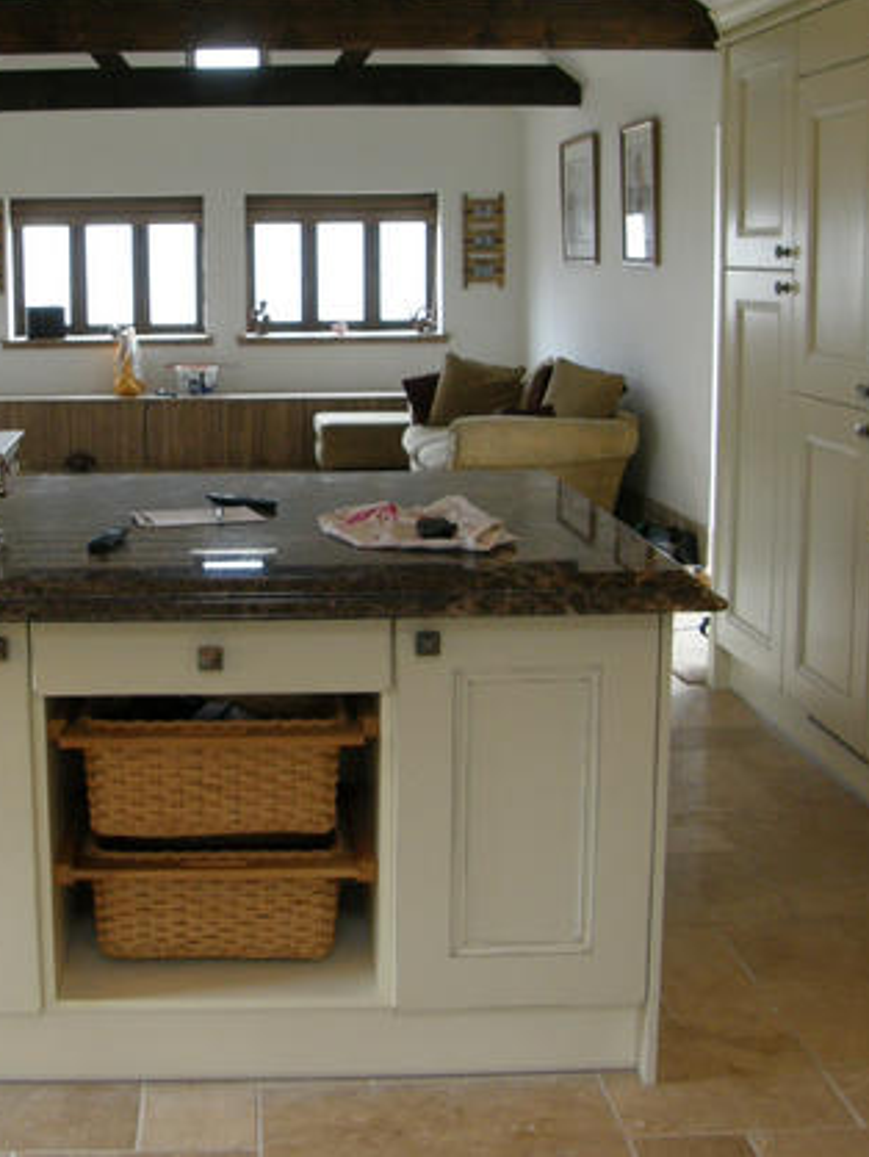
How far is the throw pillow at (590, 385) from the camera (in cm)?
699.6
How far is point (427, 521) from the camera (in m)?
2.453
